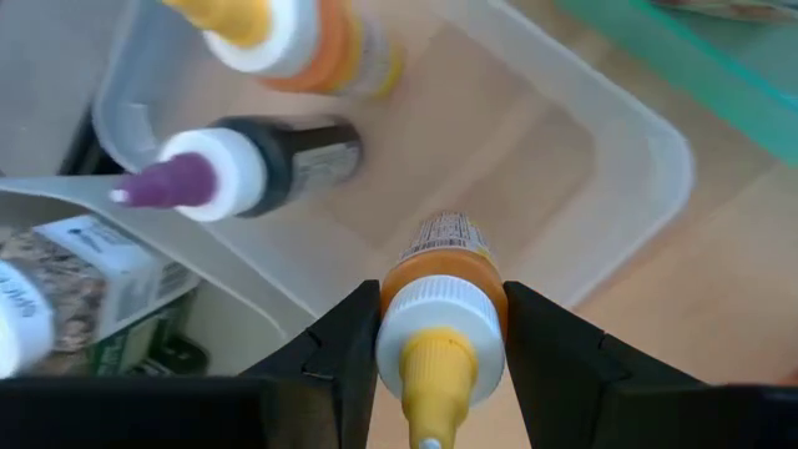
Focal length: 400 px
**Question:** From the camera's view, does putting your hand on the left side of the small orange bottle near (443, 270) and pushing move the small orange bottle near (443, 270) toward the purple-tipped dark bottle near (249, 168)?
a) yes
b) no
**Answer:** b

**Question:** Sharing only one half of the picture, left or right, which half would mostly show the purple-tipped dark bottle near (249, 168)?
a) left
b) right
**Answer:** a

